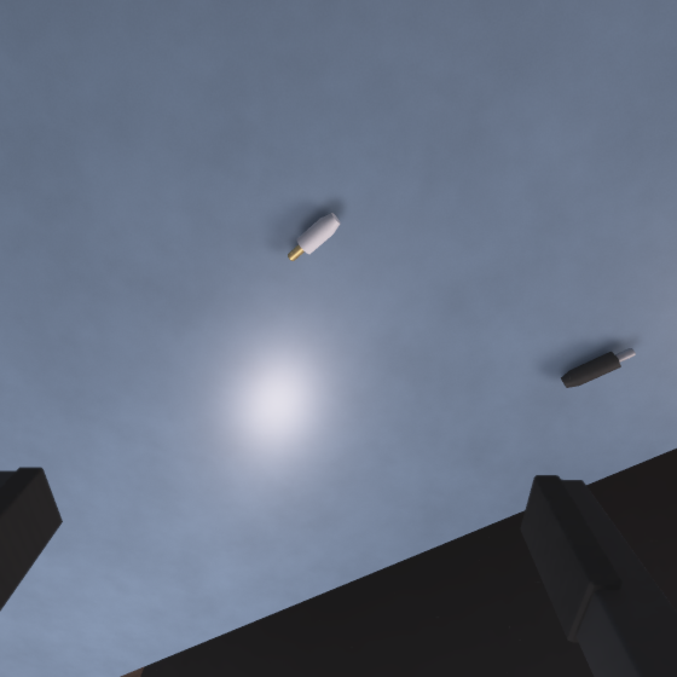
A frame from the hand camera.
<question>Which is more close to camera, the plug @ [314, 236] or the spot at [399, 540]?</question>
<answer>The plug @ [314, 236].</answer>
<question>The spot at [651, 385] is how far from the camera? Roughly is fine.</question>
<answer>About 29 cm.</answer>
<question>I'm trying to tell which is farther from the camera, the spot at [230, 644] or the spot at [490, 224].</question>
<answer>The spot at [230, 644].</answer>
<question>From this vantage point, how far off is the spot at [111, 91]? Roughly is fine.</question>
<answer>About 23 cm.</answer>
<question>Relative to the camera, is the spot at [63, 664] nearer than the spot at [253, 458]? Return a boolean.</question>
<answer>False</answer>
